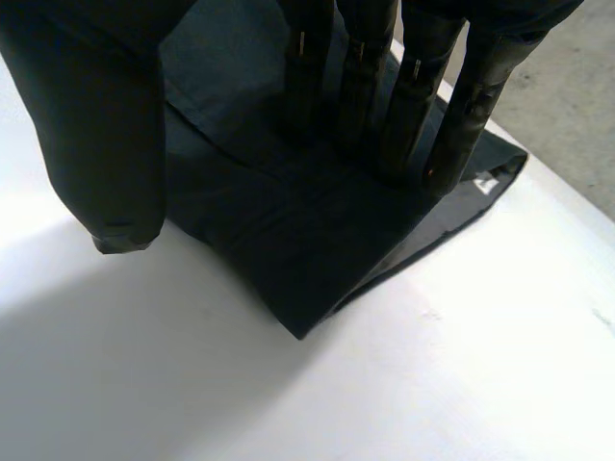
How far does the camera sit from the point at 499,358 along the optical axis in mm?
191

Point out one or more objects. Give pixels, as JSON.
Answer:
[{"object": "garment", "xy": [289, 241]}]

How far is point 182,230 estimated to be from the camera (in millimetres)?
144

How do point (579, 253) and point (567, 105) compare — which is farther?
point (567, 105)

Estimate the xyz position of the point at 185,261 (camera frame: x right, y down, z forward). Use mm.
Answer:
(-44, 11, 137)

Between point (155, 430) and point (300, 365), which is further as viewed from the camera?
point (300, 365)

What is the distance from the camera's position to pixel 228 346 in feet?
0.40

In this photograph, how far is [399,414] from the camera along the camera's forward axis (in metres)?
0.14

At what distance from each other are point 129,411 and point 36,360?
0.088 feet

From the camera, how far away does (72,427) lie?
0.09 m

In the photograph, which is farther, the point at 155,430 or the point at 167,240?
the point at 167,240

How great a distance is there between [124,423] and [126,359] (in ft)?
0.06

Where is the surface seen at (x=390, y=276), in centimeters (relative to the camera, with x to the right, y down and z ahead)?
(4.1, 2.3, 18.9)

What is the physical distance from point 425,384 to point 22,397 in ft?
0.44

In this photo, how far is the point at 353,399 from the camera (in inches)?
5.23

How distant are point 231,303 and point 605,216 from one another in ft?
2.19

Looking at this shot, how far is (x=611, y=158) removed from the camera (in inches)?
22.13

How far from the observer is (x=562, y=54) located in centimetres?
55.5
